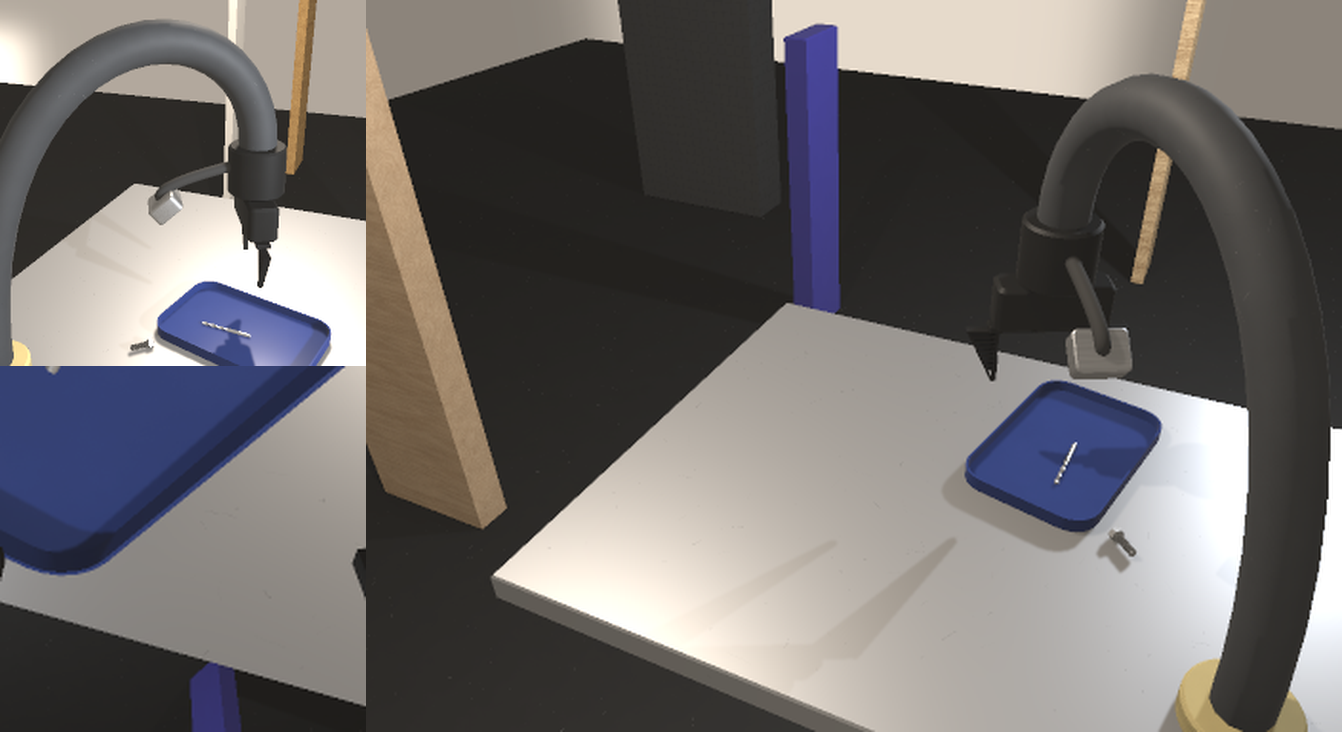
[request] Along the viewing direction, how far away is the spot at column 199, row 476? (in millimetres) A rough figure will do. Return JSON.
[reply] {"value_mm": 225}
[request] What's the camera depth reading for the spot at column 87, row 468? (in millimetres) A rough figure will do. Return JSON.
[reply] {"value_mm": 232}
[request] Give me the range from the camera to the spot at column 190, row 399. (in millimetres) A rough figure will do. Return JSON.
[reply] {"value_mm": 207}
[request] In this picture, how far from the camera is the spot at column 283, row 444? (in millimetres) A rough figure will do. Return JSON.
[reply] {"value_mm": 231}
